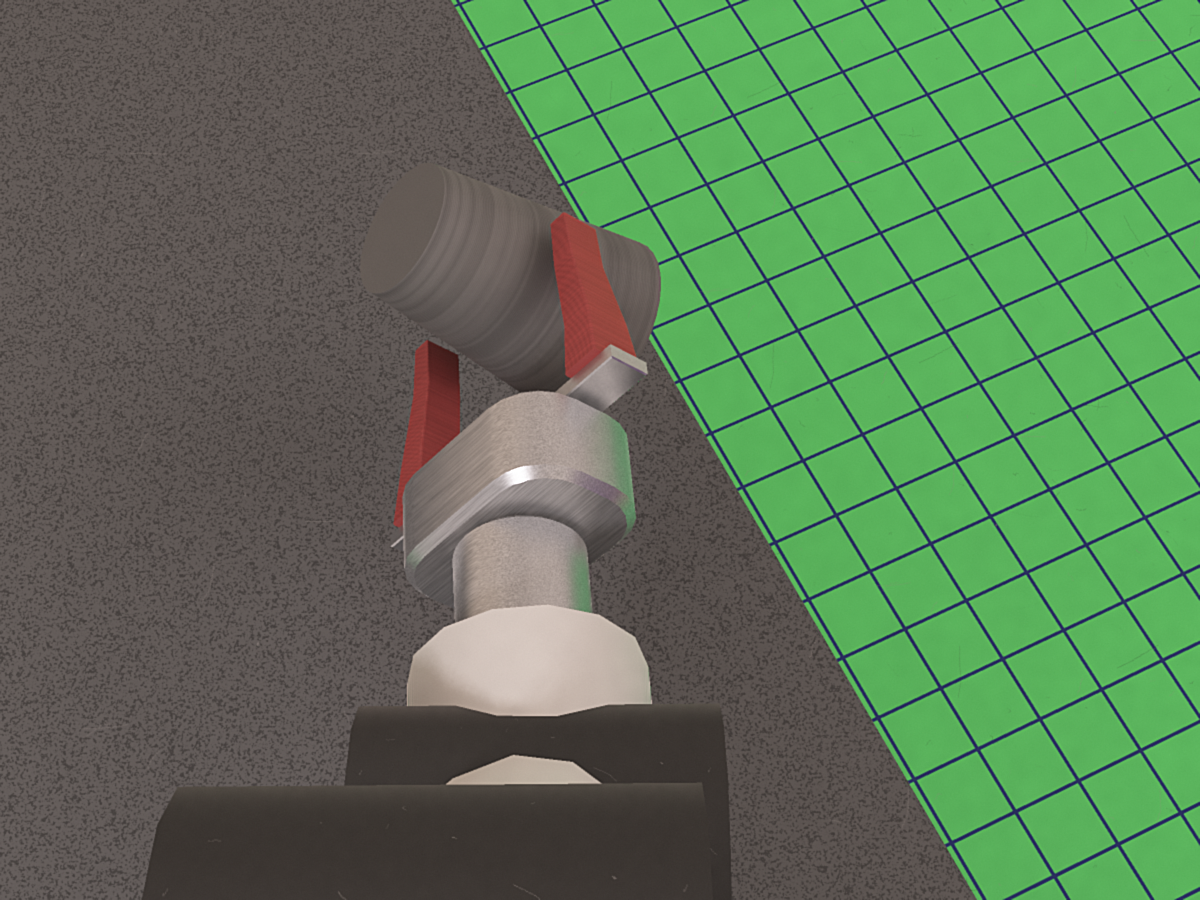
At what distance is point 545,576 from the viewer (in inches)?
27.58

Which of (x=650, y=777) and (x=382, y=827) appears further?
(x=650, y=777)

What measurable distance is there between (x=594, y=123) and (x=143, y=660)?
1.01 meters

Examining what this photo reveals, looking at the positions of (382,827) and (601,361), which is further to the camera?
(601,361)

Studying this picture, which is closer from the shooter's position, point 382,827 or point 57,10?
point 382,827

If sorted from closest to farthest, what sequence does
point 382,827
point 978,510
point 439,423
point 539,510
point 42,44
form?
1. point 382,827
2. point 539,510
3. point 439,423
4. point 42,44
5. point 978,510

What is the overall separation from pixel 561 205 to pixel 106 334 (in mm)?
203

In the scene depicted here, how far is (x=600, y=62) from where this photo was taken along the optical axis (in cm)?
183.3

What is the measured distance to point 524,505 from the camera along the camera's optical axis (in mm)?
715

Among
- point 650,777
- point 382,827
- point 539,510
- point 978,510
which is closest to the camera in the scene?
point 382,827

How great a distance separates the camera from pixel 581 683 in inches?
25.95

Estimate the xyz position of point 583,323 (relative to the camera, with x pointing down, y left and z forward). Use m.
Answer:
(-0.042, 0.005, 0.737)

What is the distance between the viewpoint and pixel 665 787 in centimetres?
45.1

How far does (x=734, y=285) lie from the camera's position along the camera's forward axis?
1.73 meters

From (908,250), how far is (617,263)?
973 millimetres

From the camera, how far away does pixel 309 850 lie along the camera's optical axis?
0.43 m

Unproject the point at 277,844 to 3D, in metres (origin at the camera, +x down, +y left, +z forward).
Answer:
(0.075, 0.062, 0.427)

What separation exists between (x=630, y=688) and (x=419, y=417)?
0.17m

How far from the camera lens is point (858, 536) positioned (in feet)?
5.34

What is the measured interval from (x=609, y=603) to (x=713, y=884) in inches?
11.21

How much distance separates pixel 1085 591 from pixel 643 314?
880 mm

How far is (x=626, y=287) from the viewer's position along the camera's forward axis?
80.3 cm

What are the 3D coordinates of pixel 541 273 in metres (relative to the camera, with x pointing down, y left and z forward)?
(-0.062, 0.021, 0.786)
